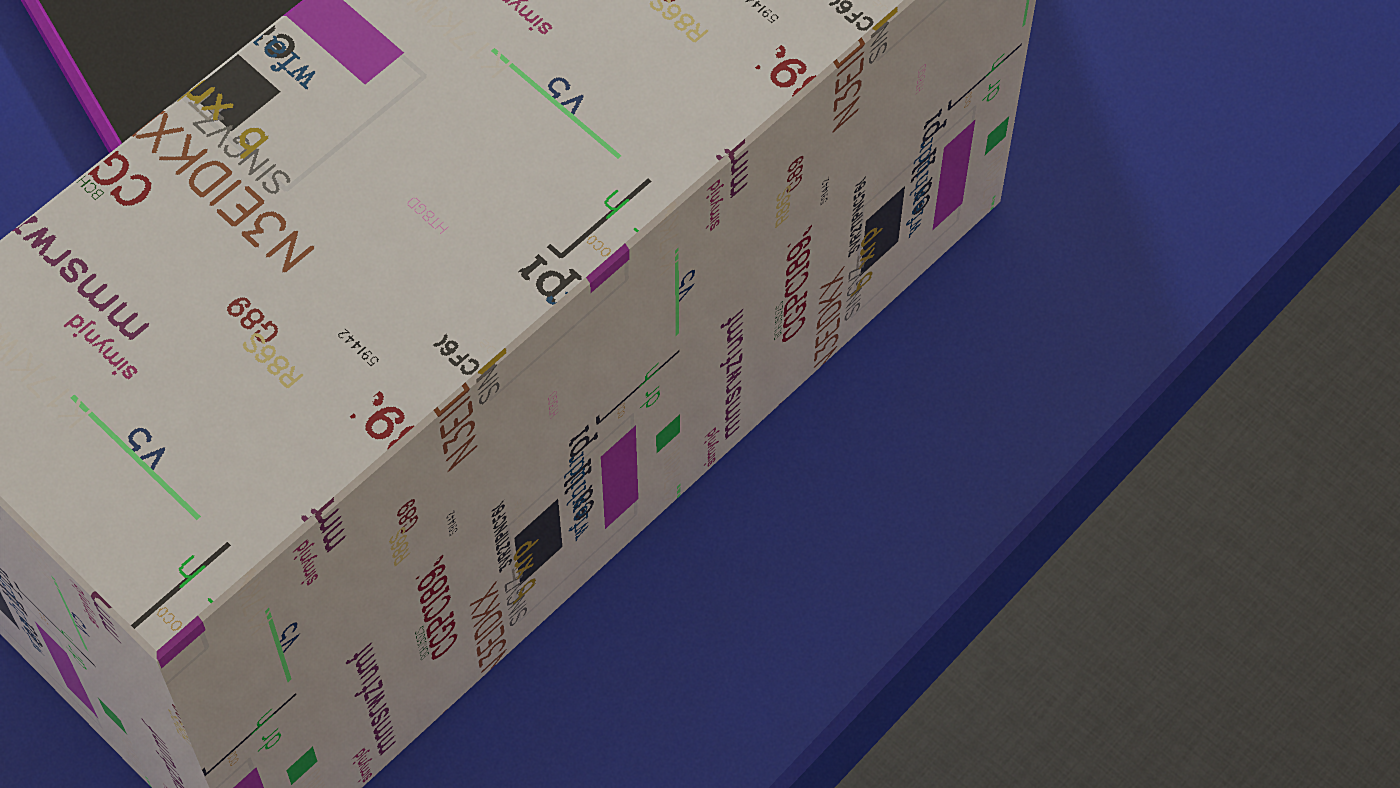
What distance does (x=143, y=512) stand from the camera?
394 millimetres

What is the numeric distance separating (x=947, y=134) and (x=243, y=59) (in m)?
0.118

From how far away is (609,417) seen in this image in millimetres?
450

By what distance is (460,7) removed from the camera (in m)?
0.430

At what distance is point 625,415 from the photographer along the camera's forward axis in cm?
45.5

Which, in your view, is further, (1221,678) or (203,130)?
(1221,678)

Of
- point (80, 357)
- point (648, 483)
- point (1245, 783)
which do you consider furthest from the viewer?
point (1245, 783)

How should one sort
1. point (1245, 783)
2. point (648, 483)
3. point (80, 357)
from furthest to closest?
point (1245, 783)
point (648, 483)
point (80, 357)

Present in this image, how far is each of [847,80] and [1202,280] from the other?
111mm

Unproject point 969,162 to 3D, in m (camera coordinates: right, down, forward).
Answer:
(0.045, -0.038, 0.498)

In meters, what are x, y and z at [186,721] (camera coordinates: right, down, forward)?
(-0.069, 0.044, 0.405)

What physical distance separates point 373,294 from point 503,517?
0.050 m

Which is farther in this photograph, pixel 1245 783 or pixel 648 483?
pixel 1245 783

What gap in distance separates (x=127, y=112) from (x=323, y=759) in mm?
132

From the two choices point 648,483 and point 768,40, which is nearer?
point 768,40

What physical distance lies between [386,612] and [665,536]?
0.074 meters

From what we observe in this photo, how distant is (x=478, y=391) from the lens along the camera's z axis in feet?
1.332

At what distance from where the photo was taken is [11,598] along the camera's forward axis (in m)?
0.448

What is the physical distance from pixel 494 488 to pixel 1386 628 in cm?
85.6

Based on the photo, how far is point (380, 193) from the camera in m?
0.416

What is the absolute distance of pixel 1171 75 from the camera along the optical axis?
0.538 m

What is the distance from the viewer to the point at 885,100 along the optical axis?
45.0 centimetres

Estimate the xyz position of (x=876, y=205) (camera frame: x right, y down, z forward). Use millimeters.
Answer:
(28, -30, 478)
